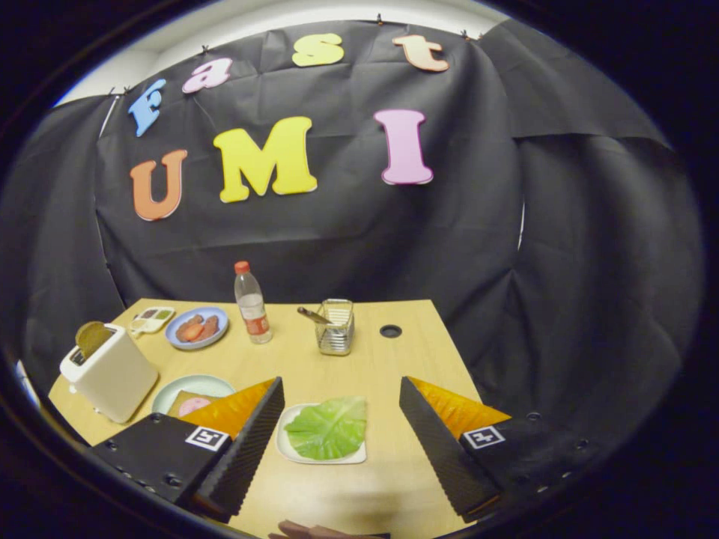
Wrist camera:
The camera is separated from the white tray seen at <287, 449> by 0.246 m.
From the viewpoint of this photo, the wooden table seen at <376, 359> is 0.471 m away.
As far as I can tell, the surface at <526, 237> is 0.667 m from the camera.
Seen from the camera, the surface at <363, 210> lies at a depth of 0.729 m.
The image puts the surface at <356, 349> at a depth of 0.508 m.
The surface at <466, 299> sits deeper in the scene than the surface at <535, 350>, by 0.246 m.
The depth of the surface at <465, 150> is 0.642 m.
The surface at <329, 172> sits 0.686 m from the camera.
